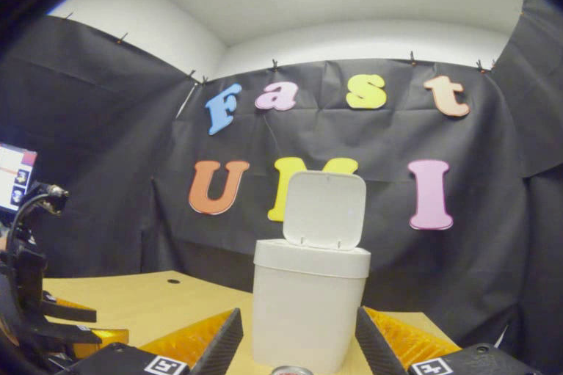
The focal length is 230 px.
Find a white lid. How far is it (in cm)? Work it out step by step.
Position in the image: (280, 255)
Endpoints: (254, 252), (368, 265)
Apparent span = √((368 − 254)² + (265 − 252)²) = 115 px
True span ≈ 19.3 cm
Distance = focal length × true span / apparent span = 230 × 19.3 / 115 = 38.6 cm
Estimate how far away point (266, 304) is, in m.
0.378
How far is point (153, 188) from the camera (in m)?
1.121
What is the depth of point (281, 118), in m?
1.070
